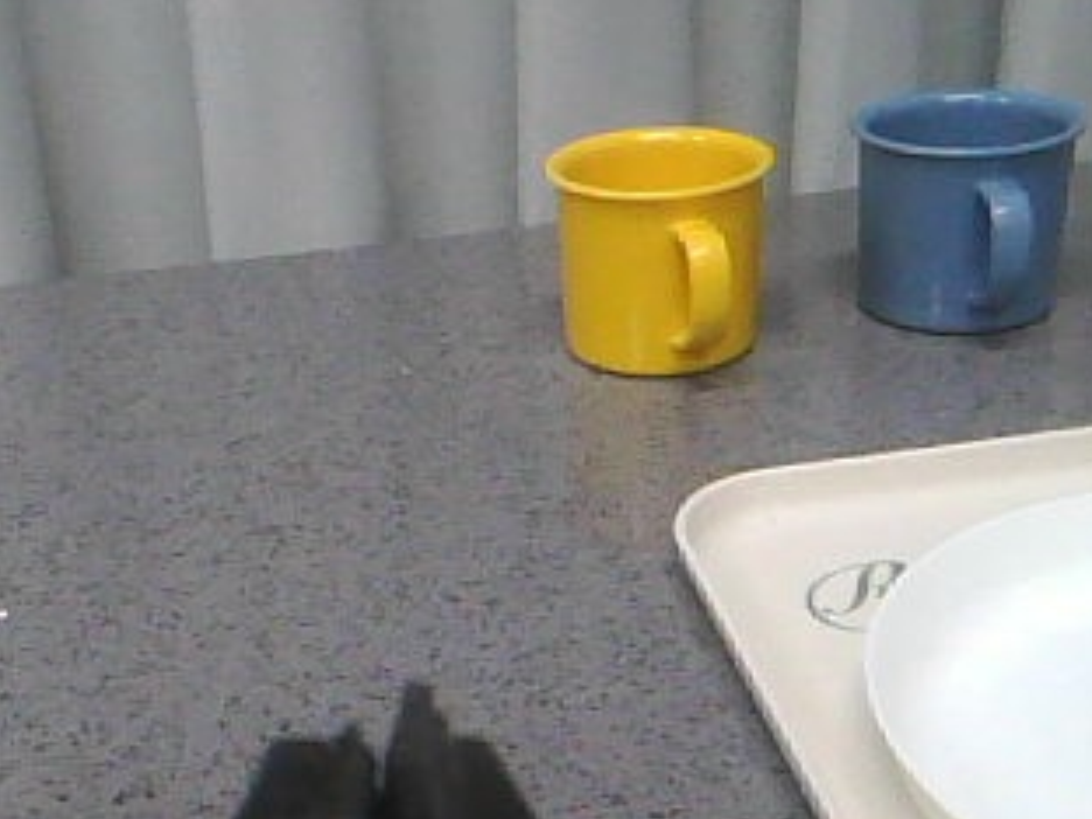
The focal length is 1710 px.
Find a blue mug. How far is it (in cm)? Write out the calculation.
Position in the image: (964, 166)
Edge pixels: (859, 211), (1065, 211)
Size in pixels = 1065 - 859 = 206 px
True size ≈ 6.7 cm
Depth = focal length × true size / size in pixels = 1710 × 6.7 / 206 = 55.6 cm
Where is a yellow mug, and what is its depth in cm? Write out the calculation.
Position in the image: (659, 215)
Edge pixels: (561, 250), (761, 250)
Size in pixels = 761 - 561 = 200 px
True size ≈ 6.6 cm
Depth = focal length × true size / size in pixels = 1710 × 6.6 / 200 = 56.4 cm
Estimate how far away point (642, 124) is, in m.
0.734
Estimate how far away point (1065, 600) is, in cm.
42.6
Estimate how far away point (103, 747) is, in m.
0.415
